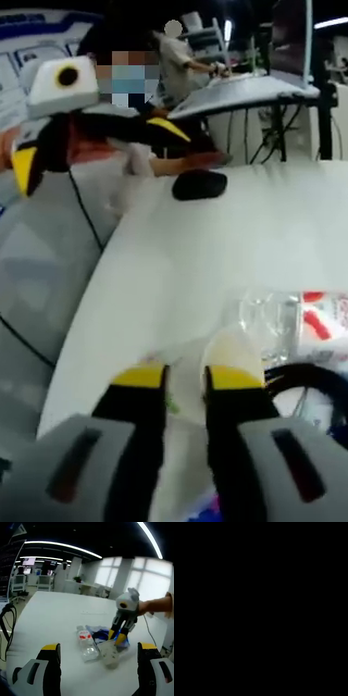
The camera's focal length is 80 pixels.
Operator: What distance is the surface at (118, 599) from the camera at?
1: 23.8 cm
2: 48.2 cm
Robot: 1
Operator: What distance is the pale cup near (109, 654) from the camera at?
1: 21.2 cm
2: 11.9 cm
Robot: 1
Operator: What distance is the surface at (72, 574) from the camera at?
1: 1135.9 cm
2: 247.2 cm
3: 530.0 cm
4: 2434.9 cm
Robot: 3
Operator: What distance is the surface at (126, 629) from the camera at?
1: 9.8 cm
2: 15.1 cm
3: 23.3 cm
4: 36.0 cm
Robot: 3
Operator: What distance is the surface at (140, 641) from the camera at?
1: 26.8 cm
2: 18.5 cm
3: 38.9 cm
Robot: 3
